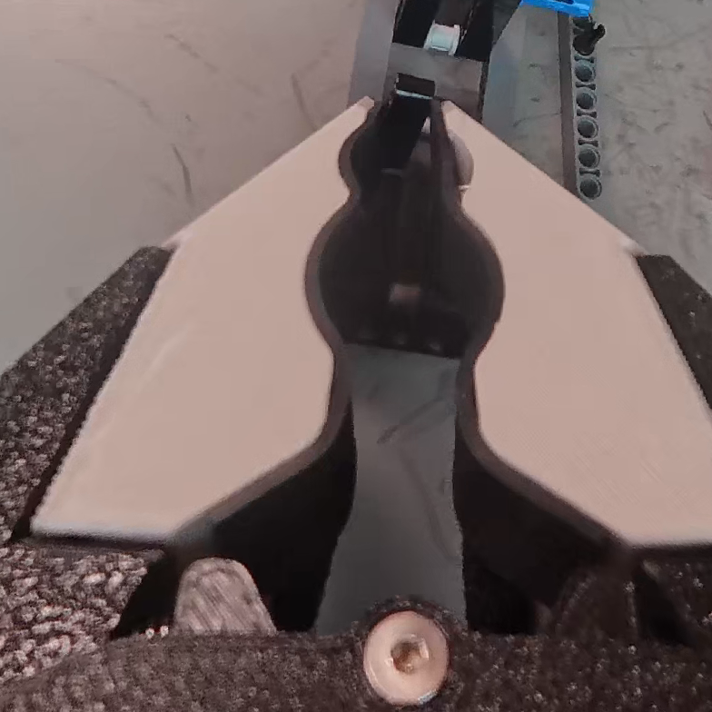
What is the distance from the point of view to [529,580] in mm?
80

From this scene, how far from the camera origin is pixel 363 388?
0.168m

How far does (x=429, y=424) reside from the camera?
0.554 feet

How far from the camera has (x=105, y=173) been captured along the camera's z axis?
0.164 meters

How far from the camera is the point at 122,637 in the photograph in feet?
0.213

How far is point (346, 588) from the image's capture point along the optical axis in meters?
0.163
